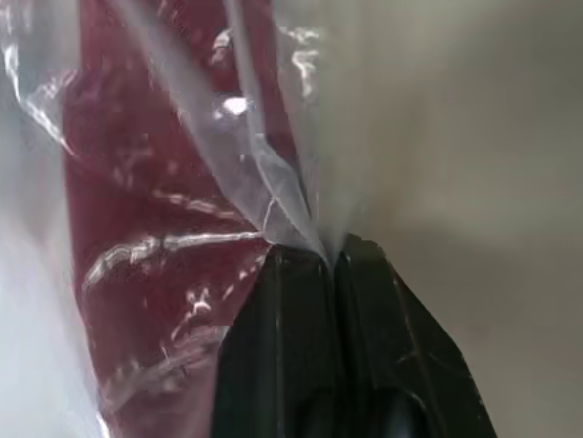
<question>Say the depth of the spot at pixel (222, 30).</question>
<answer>104 millimetres</answer>
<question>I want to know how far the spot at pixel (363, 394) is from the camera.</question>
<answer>65 millimetres</answer>
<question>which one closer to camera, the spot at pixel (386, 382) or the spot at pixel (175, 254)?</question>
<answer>The spot at pixel (386, 382)</answer>
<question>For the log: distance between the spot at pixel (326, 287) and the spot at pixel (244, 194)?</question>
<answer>32 millimetres</answer>
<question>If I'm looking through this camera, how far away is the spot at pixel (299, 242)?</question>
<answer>93 millimetres</answer>
